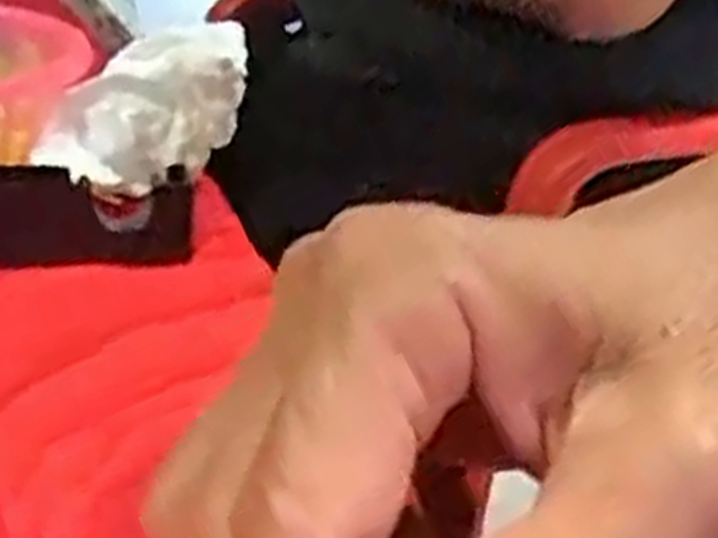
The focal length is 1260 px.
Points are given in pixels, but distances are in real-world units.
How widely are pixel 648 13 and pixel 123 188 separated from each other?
1.018 ft

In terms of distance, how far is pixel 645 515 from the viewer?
18.0cm

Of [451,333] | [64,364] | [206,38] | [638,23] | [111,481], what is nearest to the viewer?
[451,333]

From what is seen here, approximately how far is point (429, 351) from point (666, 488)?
37mm

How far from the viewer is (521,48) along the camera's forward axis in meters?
0.647

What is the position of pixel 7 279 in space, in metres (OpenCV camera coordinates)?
(-0.115, 0.004, 0.401)

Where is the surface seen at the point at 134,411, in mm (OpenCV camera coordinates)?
(-59, 38, 328)

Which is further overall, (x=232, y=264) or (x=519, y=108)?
(x=519, y=108)

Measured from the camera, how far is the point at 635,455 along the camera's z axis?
185 mm

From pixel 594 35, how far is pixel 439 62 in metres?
0.078

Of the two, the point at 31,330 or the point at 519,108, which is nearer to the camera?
the point at 31,330

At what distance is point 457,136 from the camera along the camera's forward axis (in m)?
0.654

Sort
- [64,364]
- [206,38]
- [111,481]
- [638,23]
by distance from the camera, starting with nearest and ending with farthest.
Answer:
[111,481] → [64,364] → [206,38] → [638,23]

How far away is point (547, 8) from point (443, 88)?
64 millimetres

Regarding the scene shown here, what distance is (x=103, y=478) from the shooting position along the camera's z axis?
0.981 ft

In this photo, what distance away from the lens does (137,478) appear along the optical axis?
0.299 m

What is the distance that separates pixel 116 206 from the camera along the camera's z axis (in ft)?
1.531

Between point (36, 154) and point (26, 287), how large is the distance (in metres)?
0.087

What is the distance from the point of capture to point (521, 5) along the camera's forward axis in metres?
0.643

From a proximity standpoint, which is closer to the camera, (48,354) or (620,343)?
(620,343)

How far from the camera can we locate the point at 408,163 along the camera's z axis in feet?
2.157

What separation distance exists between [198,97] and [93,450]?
186mm

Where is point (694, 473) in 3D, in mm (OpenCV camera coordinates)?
(46, 29, 184)
